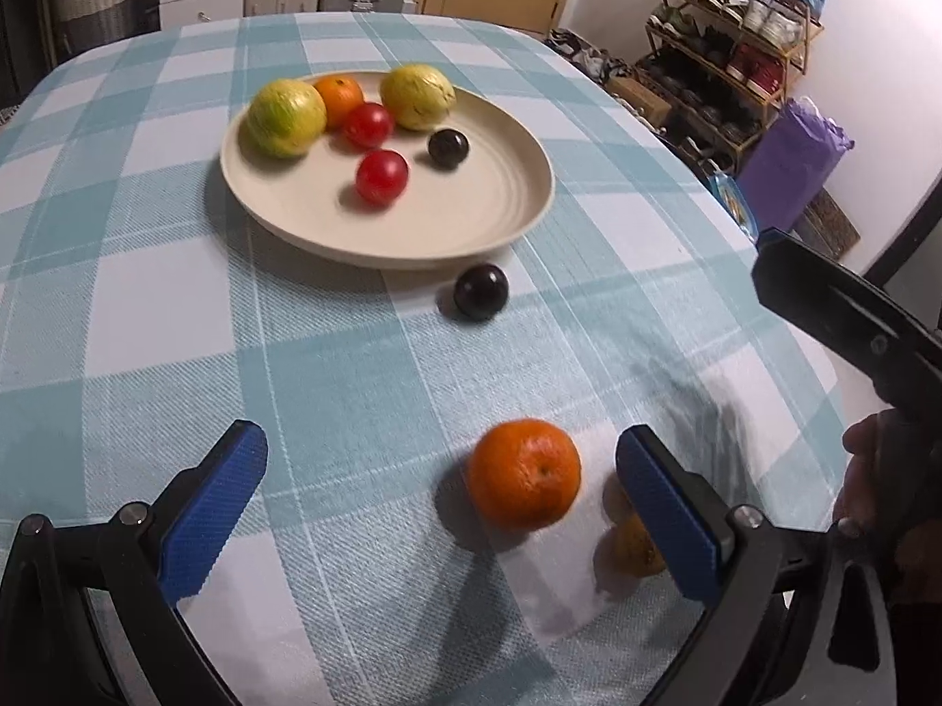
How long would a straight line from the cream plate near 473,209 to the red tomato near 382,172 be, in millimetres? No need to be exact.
61
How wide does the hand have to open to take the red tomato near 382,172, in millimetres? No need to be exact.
26
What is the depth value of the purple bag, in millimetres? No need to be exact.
1013
